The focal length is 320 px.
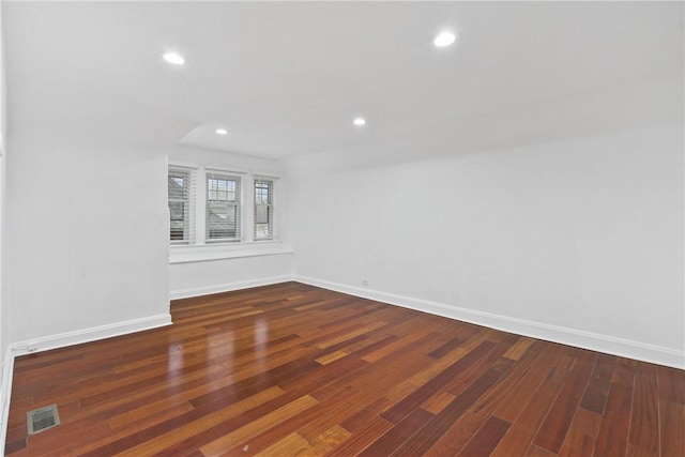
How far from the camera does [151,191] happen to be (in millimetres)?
3674

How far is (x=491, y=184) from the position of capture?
3.91 metres

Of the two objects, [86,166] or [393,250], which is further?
[393,250]

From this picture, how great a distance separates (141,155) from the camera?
358cm

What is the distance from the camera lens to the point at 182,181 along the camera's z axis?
522 cm

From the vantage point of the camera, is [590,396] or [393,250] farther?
[393,250]

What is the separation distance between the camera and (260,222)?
6320mm

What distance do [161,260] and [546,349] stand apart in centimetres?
431

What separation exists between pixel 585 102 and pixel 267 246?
206 inches

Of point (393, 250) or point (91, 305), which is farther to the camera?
point (393, 250)

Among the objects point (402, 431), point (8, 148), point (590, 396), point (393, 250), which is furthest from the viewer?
point (393, 250)

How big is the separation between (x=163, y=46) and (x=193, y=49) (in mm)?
175

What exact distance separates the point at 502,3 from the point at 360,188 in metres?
3.78

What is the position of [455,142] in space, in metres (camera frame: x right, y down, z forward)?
(1.41, -1.07, 4.02)

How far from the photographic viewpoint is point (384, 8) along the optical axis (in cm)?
167

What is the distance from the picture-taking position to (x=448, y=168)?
14.0 ft

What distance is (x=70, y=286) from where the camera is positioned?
3.21 metres

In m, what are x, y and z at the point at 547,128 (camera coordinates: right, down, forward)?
(2.11, -1.03, 3.32)

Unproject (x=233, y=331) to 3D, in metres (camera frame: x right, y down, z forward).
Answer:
(-1.23, 1.16, 3.64)

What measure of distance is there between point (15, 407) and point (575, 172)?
16.7 feet

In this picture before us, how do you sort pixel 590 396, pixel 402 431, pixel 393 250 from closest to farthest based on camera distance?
1. pixel 402 431
2. pixel 590 396
3. pixel 393 250

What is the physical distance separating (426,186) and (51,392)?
171 inches

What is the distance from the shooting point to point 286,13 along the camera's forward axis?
1713 millimetres
